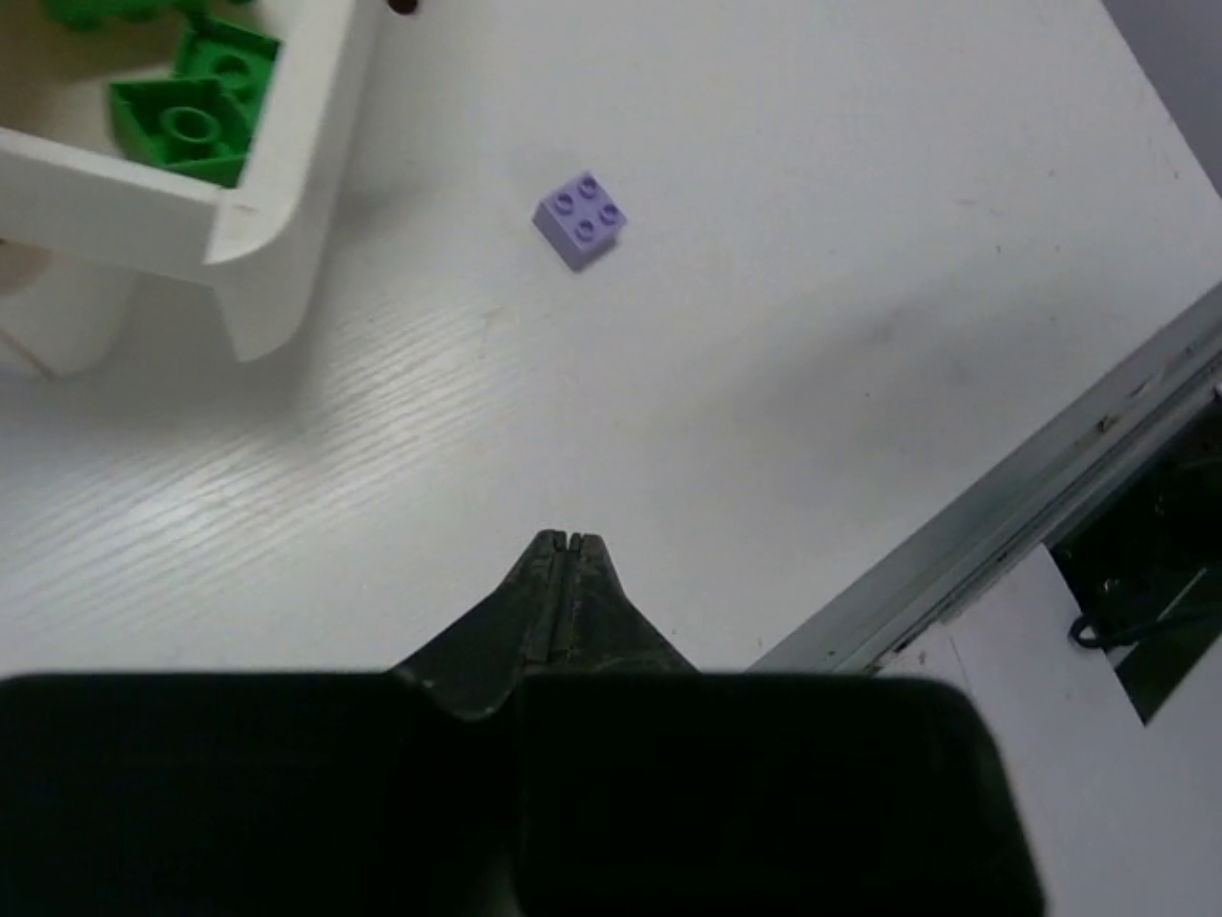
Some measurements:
Operator: If a person looks straight into the lens, is the small green lego near 176,125 on their left side relative to the purple lego near 579,218?
Robot: No.
Operator: With the origin at the small green lego near 176,125 and x increasing to the right in the image, is the purple lego near 579,218's x coordinate positive or negative?
Robot: Positive.
Operator: If a torch held at the camera lights two identical objects, which ends up lit more weakly, the small green lego near 176,125 or the purple lego near 579,218?
Robot: The purple lego.
